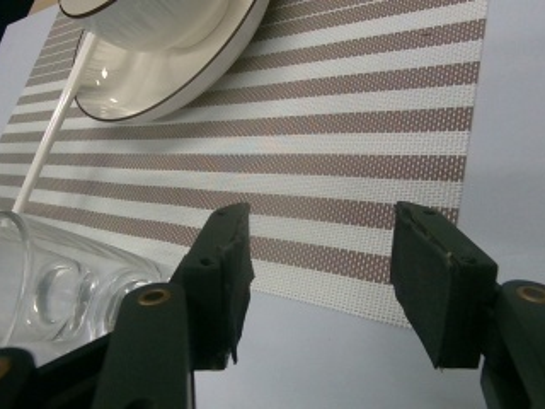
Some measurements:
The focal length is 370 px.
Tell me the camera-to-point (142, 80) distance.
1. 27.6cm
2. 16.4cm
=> 1
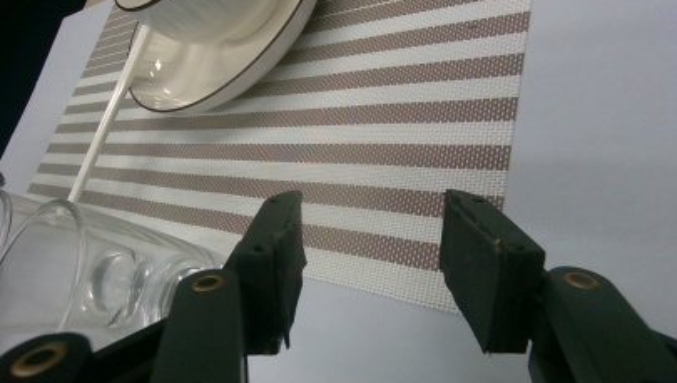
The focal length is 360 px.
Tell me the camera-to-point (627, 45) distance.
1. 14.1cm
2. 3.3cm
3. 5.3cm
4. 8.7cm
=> 1
